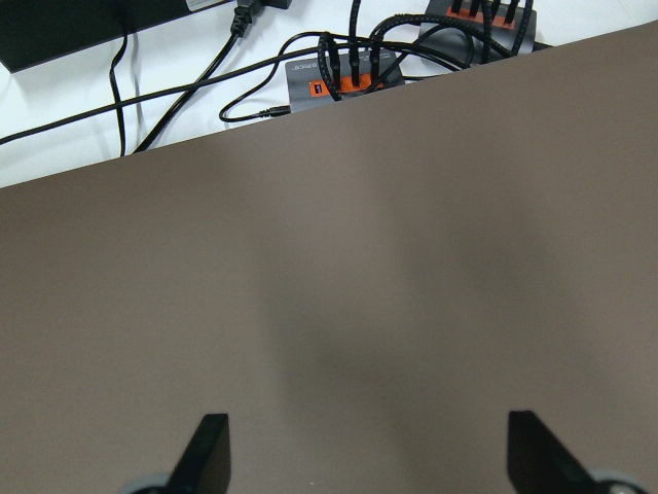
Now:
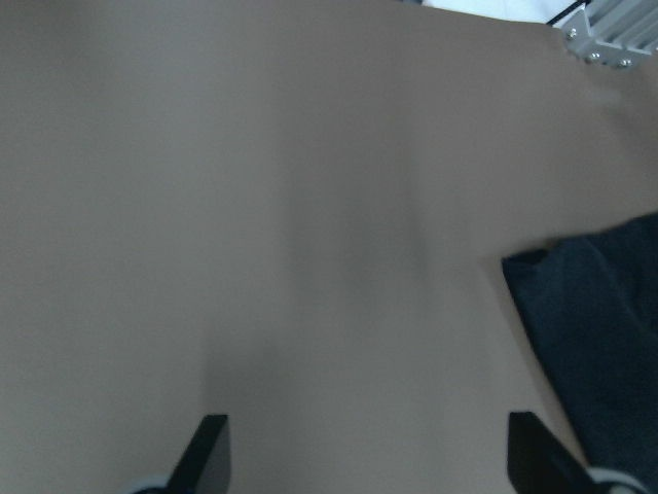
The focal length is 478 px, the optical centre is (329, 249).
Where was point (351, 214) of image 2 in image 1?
[470, 268]
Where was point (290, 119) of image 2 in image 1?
[381, 182]
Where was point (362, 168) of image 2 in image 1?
[470, 214]
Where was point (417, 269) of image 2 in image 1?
[562, 313]
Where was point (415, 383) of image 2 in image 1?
[595, 449]
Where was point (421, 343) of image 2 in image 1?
[589, 400]
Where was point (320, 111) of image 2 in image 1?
[410, 165]
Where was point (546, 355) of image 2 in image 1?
out of view
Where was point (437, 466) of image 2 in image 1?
out of view
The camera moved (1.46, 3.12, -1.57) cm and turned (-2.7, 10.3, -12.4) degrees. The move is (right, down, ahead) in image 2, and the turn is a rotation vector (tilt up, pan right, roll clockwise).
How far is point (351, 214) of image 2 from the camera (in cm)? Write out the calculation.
In image 1: (470, 268)
Lens distortion: small
With the camera's turn undone = (470, 268) rotated by (2.7, -10.3, 12.4) degrees = (376, 265)
Disparity in y = 265 - 214 = 51 px
Pixels from centre = 265 - 249 = 16 px
Depth = (focal length * move down - pixels from centre * move ahead) / disparity = (478 * 3.12 - 16 * (-1.57)) / 51 = (1491.36 - (-25.12)) / 51 = 1516.48 / 51 = 29.7 cm
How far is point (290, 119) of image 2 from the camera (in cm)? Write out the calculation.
In image 1: (381, 182)
Lens distortion: small
With the camera's turn undone = (381, 182) rotated by (2.7, -10.3, 12.4) degrees = (311, 163)
Disparity in y = 163 - 119 = 44 px
Pixels from centre = 163 - 249 = -86 px
Depth = (focal length * move down - pixels from centre * move ahead) / disparity = (478 * 3.12 - (-86) * (-1.57)) / 44 = (1491.36 - 135.02) / 44 = 1356.34 / 44 = 30.8 cm
